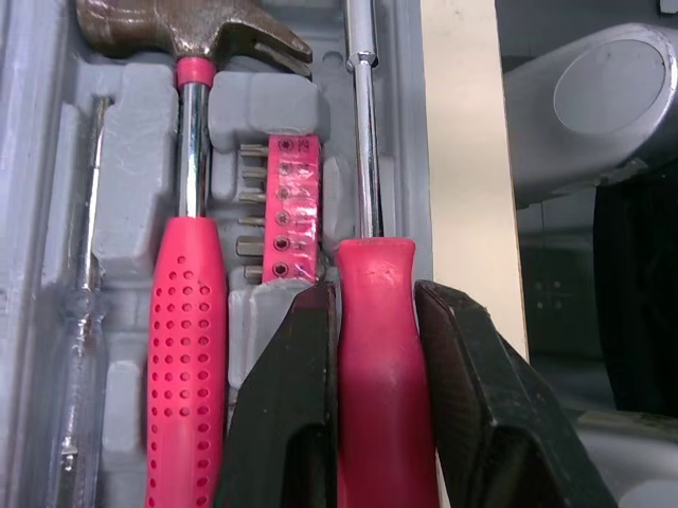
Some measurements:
1. Does the gap between the lens and the pink bit strip at (284,211) exceed 9 cm?
A: No B: Yes
B: Yes
2. When you look at this picture and think about how far things are from the camera, which would you say is nearer, the screwdriver at (374,255) or the hammer at (190,319)?
A: the hammer B: the screwdriver
B: the screwdriver
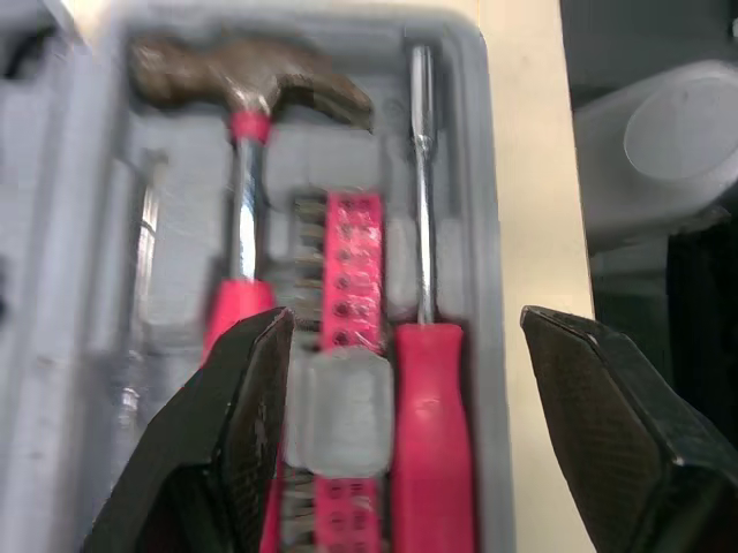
3. Does the gap between the lens and the hammer at (248,81) exceed 30 cm?
A: Yes B: No
B: No
4. When you look at this picture and think about how far things are from the camera, which would you say is nearer, the red-handled screwdriver at (427,381) or the spot at pixel (614,115)?
A: the spot at pixel (614,115) B: the red-handled screwdriver at (427,381)
B: the red-handled screwdriver at (427,381)
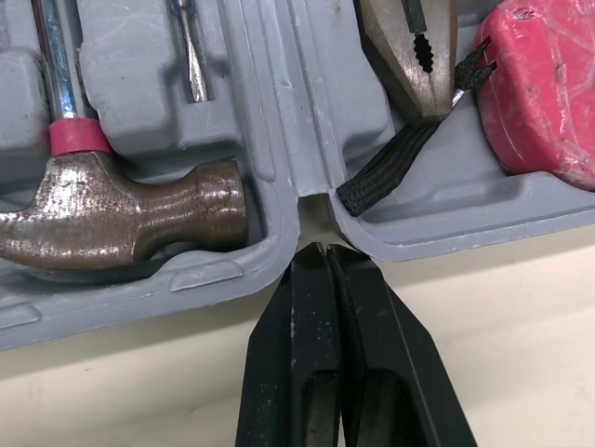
5. Does the gap between the lens and the hammer at (122,219) exceed 10 cm?
A: Yes B: No
B: No
6. When you look at this picture and think about how far things are from the camera, which would you say is nearer, the spot at pixel (32,283) or the spot at pixel (585,259)?
A: the spot at pixel (585,259) B: the spot at pixel (32,283)
B: the spot at pixel (32,283)
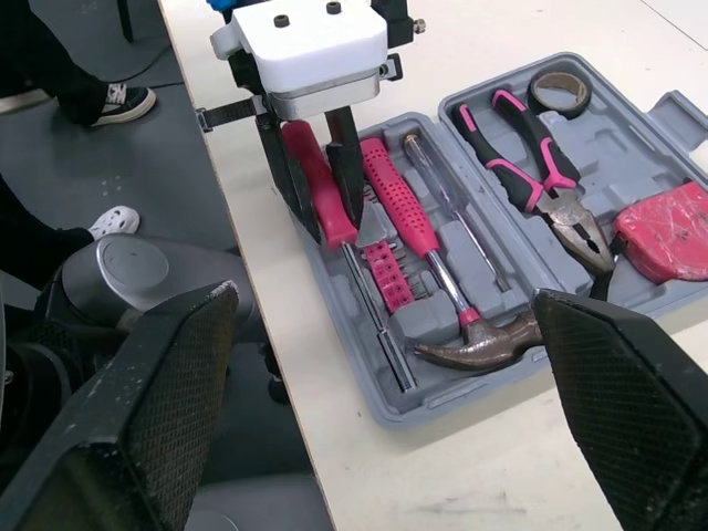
7. Does the gap between the lens and the tape roll at (560,92) exceed 60 cm?
A: No B: Yes
A: No
8. When you look at this picture and think about how far things are from the camera, which would you say is nearer, the pink tape measure at (663,232) or the open tool case at (620,134)?
A: the pink tape measure B: the open tool case
A: the pink tape measure
